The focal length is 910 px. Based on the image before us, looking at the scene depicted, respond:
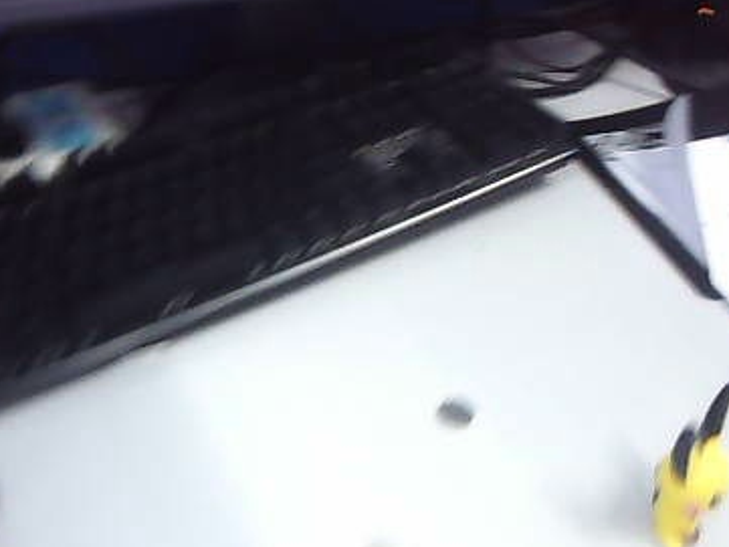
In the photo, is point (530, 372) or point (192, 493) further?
point (530, 372)

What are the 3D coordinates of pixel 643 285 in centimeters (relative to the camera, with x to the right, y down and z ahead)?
(16.7, 0.8, 56.0)

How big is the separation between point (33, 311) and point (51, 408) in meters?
0.05

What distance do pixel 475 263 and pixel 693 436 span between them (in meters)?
0.20

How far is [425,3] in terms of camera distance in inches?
27.93

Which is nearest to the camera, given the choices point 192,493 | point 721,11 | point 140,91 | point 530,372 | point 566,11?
point 192,493

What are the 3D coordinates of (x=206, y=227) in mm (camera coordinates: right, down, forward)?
(-85, -25, 497)

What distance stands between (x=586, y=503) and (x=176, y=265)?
0.770ft

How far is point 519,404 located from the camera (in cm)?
47.2

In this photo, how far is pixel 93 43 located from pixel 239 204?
0.16 metres

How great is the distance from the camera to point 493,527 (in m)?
0.41

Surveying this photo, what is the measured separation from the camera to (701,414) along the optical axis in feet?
1.58

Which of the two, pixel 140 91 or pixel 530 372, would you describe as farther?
pixel 140 91

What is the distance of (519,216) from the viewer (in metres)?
0.60

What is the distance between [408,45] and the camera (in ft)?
2.14

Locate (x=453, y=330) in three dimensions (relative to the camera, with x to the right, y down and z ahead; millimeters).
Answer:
(50, 32, 512)

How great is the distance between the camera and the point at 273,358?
47.9cm

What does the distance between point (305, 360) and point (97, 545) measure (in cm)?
14.9

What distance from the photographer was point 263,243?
0.50 m

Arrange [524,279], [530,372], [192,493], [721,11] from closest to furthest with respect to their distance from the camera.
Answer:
1. [192,493]
2. [530,372]
3. [524,279]
4. [721,11]

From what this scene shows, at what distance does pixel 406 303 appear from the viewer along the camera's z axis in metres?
0.53

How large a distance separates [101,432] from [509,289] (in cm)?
25.0

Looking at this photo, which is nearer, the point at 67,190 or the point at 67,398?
the point at 67,398
